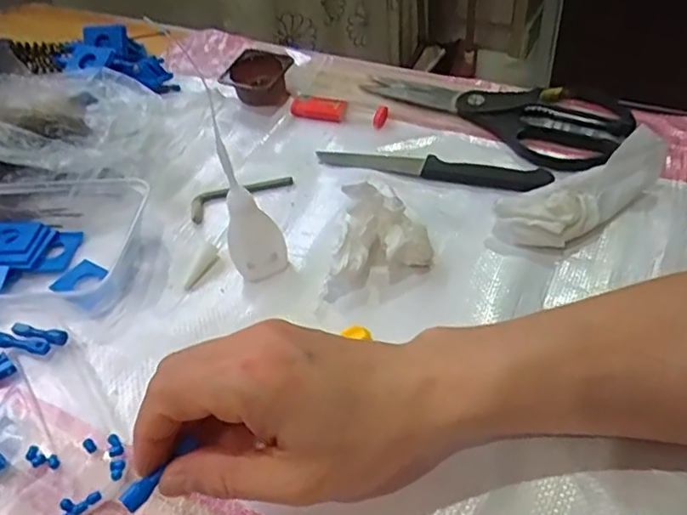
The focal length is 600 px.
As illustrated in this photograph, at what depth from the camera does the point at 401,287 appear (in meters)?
0.390

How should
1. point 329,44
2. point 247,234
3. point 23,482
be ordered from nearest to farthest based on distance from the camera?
point 23,482 < point 247,234 < point 329,44

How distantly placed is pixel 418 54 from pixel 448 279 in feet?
5.678

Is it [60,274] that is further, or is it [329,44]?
[329,44]

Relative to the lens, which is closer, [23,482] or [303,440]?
[303,440]

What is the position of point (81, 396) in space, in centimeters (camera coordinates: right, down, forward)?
(-15.6, 8.3, 35.8)

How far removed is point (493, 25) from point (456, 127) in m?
1.823

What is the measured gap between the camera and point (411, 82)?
1.778 ft

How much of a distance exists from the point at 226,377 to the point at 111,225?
0.883 feet

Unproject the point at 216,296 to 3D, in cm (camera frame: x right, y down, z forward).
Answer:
(-8.5, 2.6, 40.0)

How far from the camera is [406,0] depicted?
1.712 m

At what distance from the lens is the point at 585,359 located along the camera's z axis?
0.269m

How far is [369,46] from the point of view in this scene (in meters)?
1.572

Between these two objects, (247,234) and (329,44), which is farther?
(329,44)

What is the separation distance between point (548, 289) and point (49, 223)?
0.363 meters

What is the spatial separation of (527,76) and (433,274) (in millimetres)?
2450

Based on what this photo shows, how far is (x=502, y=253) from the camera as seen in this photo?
39.6cm

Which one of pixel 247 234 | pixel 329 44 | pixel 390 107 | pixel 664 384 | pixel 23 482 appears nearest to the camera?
pixel 664 384

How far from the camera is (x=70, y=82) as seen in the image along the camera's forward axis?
1.766 feet

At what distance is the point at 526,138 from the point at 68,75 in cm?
40.6

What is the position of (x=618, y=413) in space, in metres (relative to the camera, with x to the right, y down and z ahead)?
(0.125, 0.071, 0.273)

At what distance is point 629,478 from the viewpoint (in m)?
0.292

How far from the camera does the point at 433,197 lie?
44.2 centimetres
